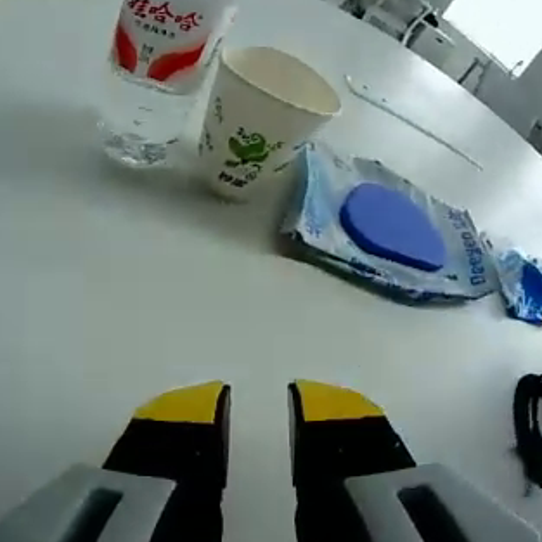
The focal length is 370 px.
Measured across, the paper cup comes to 5.9 cm.
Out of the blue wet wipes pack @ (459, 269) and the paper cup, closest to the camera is the paper cup.
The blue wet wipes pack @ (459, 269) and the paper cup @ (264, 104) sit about 22.7 cm from each other.
